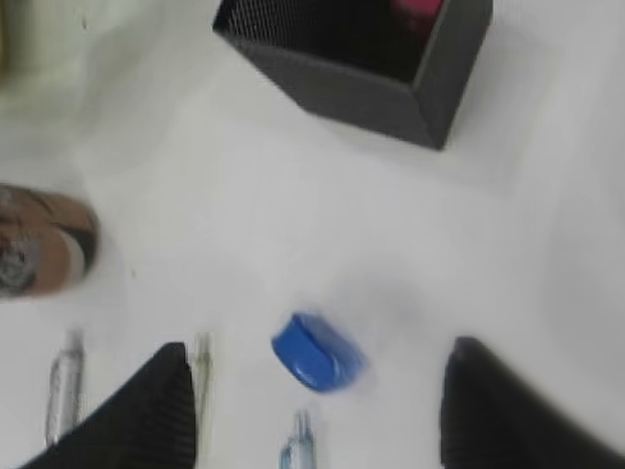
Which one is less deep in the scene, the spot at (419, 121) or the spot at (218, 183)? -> the spot at (419, 121)
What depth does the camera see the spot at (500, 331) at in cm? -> 27.6 cm
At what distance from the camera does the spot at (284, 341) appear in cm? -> 27.3 cm
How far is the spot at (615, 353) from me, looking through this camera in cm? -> 26.2 cm
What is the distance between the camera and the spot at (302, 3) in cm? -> 25.1 cm
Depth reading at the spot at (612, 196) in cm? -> 26.7 cm
